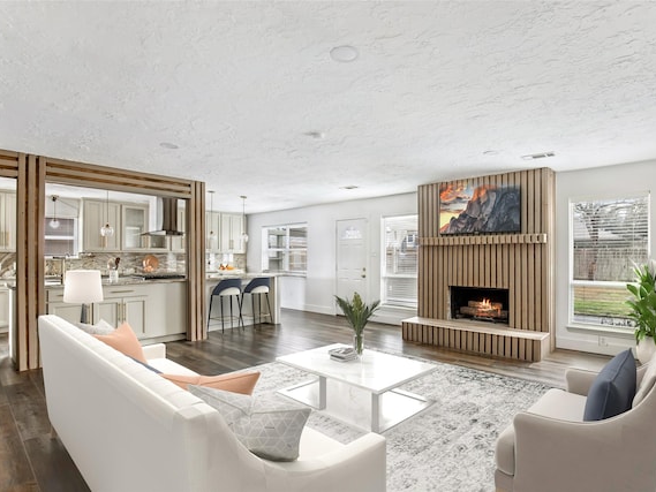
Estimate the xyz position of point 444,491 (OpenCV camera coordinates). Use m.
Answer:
(0.65, 1.36, 2.13)

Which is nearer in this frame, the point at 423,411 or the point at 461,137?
the point at 423,411

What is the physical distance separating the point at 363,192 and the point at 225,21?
17.3 ft

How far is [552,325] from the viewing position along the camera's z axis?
520 cm

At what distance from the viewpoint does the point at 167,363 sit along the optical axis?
3.06 m

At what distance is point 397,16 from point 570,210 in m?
4.51

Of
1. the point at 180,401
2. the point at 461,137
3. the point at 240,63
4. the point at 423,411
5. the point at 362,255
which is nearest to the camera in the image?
the point at 180,401

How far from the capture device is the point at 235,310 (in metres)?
7.09

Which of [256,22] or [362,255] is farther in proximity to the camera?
[362,255]

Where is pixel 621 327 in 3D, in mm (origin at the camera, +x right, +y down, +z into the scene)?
(3773, 1049, 4845)

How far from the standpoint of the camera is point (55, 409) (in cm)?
257

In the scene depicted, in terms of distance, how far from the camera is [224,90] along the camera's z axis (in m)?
2.81

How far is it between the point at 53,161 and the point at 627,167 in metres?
7.13

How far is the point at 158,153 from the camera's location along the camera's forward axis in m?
4.51

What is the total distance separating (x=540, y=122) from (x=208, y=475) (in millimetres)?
3628

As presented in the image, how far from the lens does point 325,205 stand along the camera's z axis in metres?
8.63

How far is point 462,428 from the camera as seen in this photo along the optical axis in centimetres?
288

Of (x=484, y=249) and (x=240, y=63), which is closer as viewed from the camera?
(x=240, y=63)

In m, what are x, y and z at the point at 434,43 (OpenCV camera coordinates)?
(0.60, -1.14, 2.16)

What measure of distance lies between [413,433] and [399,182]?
4140 millimetres

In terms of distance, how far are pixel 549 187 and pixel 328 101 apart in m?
3.65

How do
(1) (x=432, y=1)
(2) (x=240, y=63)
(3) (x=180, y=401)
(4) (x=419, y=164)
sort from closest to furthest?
1. (3) (x=180, y=401)
2. (1) (x=432, y=1)
3. (2) (x=240, y=63)
4. (4) (x=419, y=164)

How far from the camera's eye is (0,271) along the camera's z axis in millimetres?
7056
